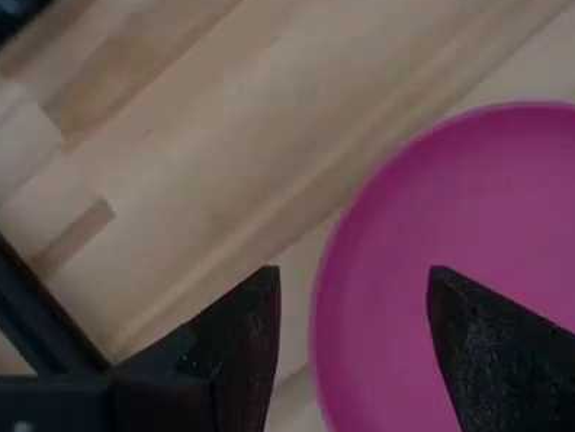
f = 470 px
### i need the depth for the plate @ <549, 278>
The plate @ <549, 278> has a depth from the camera of 22.1 cm.

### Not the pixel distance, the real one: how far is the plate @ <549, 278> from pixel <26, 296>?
Measured in 3D, the distance from the plate @ <549, 278> to pixel <26, 296> is 25.7 cm.

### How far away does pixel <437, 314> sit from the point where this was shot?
Along the camera's viewing axis, pixel <437, 314> is 9.8 cm out.

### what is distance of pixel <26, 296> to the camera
The camera is separated from pixel <26, 296> by 24.0 cm.

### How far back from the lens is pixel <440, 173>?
From the lens, pixel <440, 173> is about 21.7 cm away.

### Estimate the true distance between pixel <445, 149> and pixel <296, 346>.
Measured point to point, pixel <445, 149> and pixel <296, 346> are 12.2 cm apart.

